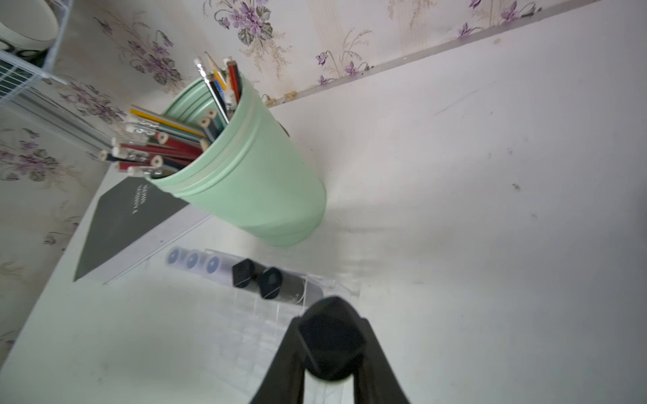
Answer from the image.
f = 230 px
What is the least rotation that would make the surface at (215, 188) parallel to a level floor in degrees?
89°.
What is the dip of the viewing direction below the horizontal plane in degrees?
55°.
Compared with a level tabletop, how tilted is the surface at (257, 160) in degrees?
89°.
